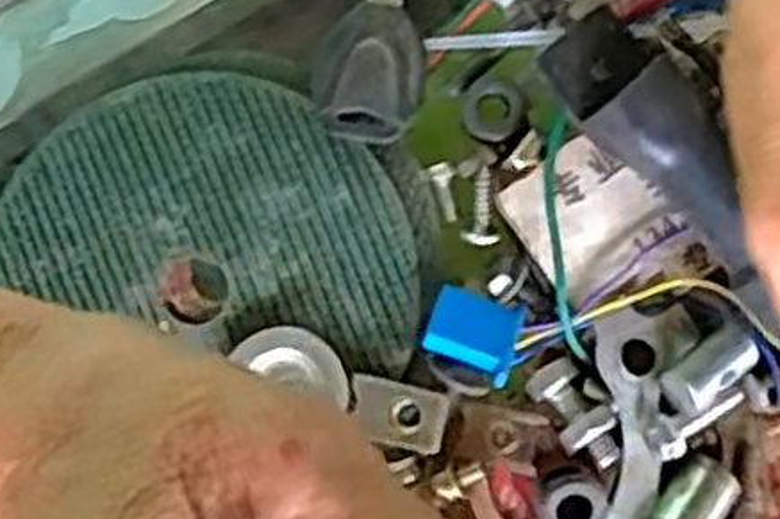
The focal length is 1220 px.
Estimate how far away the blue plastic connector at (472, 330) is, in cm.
28.5
